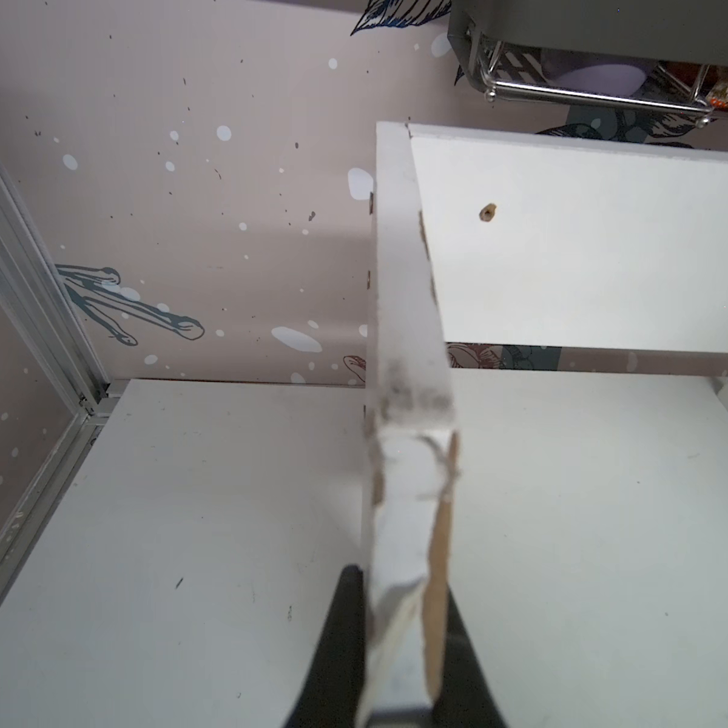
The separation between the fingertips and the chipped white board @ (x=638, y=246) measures 5.6 inches.
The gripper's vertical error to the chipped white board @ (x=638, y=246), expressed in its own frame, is 2.1 inches up.
